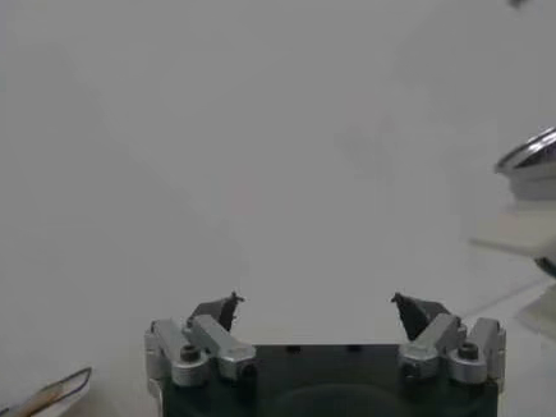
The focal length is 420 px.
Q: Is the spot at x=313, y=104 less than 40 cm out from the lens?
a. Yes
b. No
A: b.
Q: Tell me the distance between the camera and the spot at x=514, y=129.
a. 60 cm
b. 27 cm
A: a.
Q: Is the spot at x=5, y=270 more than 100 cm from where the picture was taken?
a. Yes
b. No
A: b.
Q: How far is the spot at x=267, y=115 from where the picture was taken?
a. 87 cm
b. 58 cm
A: b.
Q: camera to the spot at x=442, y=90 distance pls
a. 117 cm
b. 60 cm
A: b.
